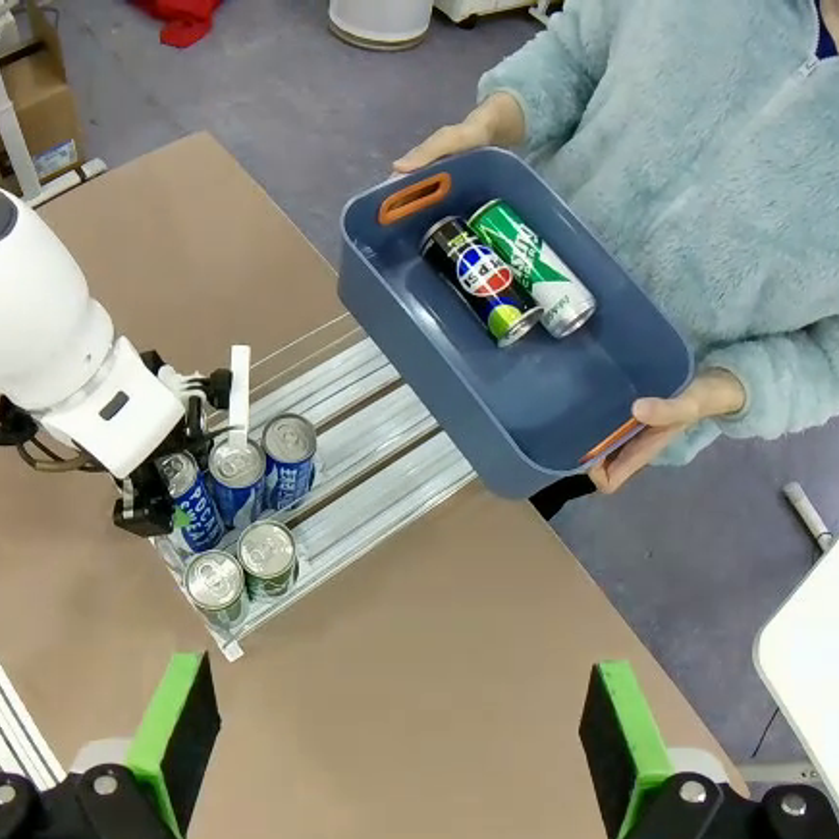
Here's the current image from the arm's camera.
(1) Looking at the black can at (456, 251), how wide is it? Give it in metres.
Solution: ~0.049 m
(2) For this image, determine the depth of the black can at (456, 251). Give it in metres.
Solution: ~0.613 m
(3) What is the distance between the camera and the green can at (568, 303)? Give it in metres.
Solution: ~0.598 m
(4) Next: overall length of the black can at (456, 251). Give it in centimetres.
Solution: ~13.3 cm
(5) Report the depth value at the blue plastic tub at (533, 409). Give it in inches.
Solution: ~24.6 in
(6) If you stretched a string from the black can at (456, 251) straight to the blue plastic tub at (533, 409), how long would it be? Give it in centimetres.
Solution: ~16.2 cm
